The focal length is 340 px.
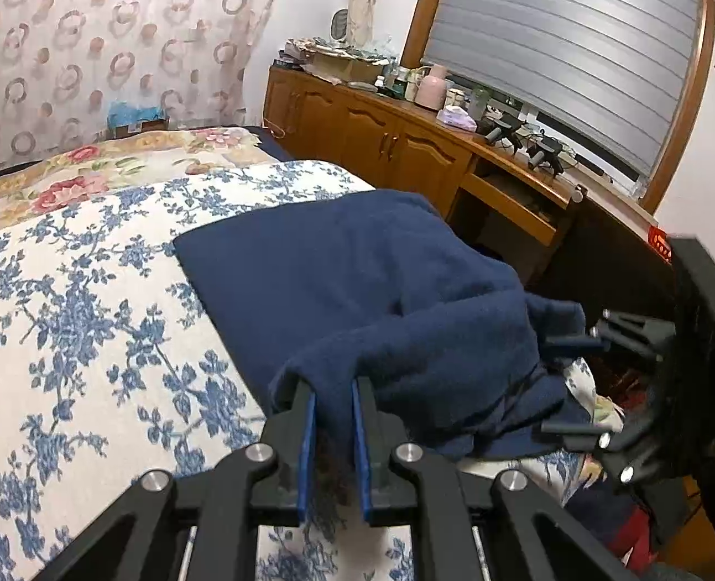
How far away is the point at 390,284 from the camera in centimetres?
26.9

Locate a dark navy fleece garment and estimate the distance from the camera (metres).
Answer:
(366, 286), 0.270 metres

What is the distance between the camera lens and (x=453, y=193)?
1295 millimetres

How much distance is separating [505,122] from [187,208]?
55.16 inches

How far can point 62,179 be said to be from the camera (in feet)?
2.577

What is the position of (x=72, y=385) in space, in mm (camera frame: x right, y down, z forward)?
(-183, 61, 156)

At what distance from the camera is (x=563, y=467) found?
20.8 centimetres

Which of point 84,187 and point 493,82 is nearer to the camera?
point 84,187

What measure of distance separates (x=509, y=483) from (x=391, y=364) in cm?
8.5

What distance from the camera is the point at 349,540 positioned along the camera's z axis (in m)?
0.146

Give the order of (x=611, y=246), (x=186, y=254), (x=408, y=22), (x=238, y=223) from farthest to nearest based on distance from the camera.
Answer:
(x=408, y=22) > (x=611, y=246) > (x=238, y=223) > (x=186, y=254)

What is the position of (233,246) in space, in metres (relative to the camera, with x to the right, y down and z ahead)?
(-0.104, -0.037, 0.272)

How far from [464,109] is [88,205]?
1630 mm

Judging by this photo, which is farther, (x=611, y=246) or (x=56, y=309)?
(x=611, y=246)

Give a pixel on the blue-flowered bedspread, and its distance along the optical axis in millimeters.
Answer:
(45, 330), 173 millimeters

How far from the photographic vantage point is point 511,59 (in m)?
1.290

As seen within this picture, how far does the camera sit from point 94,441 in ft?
0.453

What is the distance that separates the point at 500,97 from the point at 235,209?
1.660 m

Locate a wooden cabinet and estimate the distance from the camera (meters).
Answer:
[397,141], 1.410 meters

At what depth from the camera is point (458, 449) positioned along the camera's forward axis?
176 millimetres
